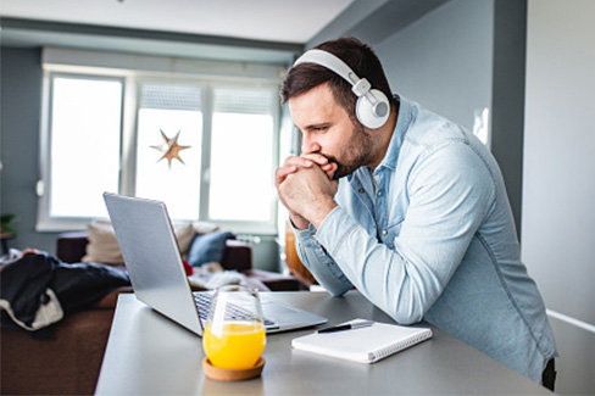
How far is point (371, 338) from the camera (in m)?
0.96
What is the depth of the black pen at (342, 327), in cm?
106.2
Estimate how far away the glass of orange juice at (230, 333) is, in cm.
80.1
